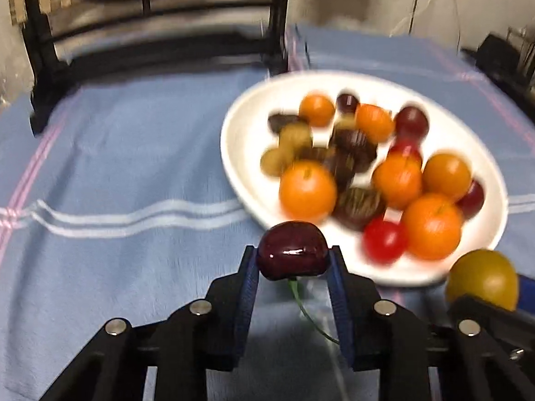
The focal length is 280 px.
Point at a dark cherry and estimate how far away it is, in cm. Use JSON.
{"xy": [292, 249], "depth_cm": 10.9}
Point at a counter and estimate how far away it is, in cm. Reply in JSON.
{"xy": [111, 177], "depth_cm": 21.1}
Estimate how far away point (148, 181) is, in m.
0.214
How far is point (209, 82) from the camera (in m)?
0.341
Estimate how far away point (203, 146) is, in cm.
24.7
